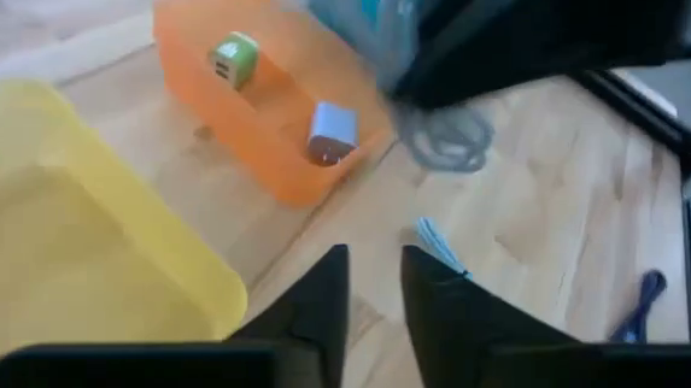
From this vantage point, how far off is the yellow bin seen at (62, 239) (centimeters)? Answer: 24.1 cm.
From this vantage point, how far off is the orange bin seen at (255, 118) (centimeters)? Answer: 28.6 cm.
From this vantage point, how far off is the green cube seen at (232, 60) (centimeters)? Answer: 33.8 cm.
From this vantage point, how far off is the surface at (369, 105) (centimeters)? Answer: 41.3 cm.
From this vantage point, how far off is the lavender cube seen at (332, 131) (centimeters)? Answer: 33.6 cm.
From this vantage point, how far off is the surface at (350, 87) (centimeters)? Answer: 41.6 cm.
